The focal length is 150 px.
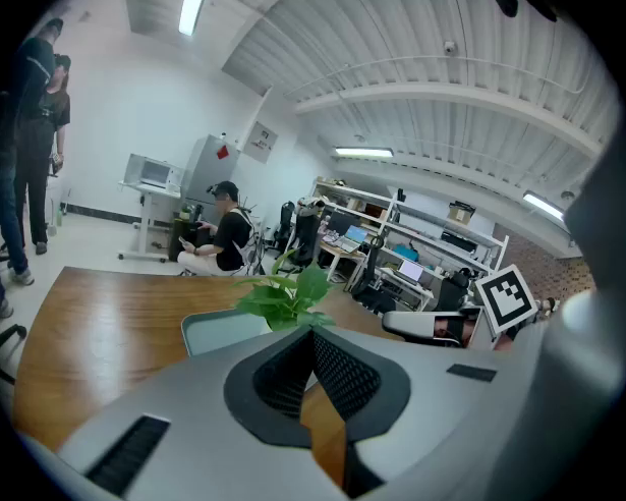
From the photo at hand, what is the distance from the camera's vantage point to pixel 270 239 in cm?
337.0

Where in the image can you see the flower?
[290, 295]

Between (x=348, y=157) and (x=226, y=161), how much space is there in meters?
3.265

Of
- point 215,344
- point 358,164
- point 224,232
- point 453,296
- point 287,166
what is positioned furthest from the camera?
point 358,164

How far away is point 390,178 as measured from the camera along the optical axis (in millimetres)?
3155

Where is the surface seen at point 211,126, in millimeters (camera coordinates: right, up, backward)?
(-1552, 1873, -1684)

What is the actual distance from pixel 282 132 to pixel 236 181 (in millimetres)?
1267

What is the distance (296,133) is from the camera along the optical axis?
262.2 centimetres

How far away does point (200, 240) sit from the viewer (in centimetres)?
161.6

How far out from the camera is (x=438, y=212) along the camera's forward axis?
2907 mm

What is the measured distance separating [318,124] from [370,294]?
345.1cm

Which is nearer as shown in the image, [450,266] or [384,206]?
[450,266]

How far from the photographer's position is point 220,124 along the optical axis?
175.8 cm

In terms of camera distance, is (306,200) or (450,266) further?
(450,266)

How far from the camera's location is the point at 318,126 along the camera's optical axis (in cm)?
284.0

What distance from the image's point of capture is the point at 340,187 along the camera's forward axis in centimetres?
323.1

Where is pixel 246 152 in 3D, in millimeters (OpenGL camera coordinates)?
(-1088, 1610, -2147)

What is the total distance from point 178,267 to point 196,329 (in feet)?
5.434
